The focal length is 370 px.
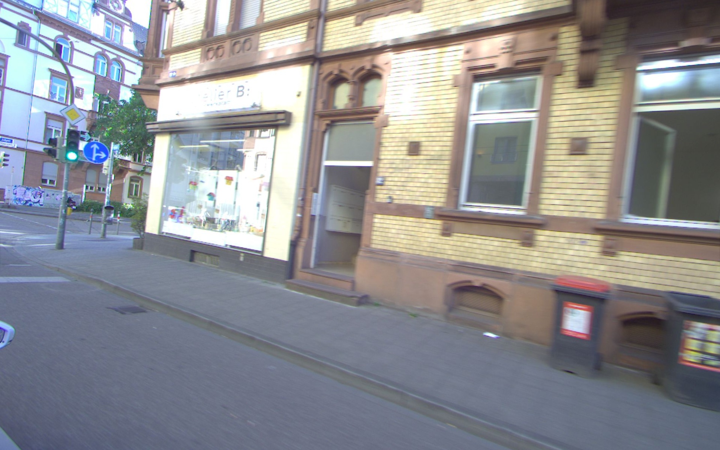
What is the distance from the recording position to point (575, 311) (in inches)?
167

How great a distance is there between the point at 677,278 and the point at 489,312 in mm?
2338

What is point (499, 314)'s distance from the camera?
223 inches

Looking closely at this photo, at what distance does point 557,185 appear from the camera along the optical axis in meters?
5.23

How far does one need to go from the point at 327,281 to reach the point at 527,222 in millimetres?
3629

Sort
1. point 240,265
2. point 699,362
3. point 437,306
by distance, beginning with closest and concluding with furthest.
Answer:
point 699,362
point 437,306
point 240,265

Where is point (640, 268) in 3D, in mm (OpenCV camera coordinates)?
(3559, 415, 4725)

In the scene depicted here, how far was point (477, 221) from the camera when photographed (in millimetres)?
5750

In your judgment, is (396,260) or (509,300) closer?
(509,300)

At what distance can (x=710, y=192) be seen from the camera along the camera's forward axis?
8.36 meters

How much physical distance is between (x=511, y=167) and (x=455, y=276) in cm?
604

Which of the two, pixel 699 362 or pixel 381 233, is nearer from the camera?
pixel 699 362

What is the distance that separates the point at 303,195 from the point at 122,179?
42.3 meters

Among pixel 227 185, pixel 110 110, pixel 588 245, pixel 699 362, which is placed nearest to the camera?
pixel 699 362

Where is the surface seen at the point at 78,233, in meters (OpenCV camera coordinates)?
(-12.32, -0.05, 16.12)

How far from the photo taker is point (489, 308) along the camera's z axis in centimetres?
576

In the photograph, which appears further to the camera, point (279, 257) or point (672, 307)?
point (279, 257)

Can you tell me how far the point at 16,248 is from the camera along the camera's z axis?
10.00m

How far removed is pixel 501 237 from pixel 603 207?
53.5 inches

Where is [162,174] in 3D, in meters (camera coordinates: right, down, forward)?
(-5.47, -1.59, 10.15)

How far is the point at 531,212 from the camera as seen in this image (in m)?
5.37

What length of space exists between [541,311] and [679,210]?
6.18m

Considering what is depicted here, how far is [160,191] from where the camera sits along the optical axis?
400 inches
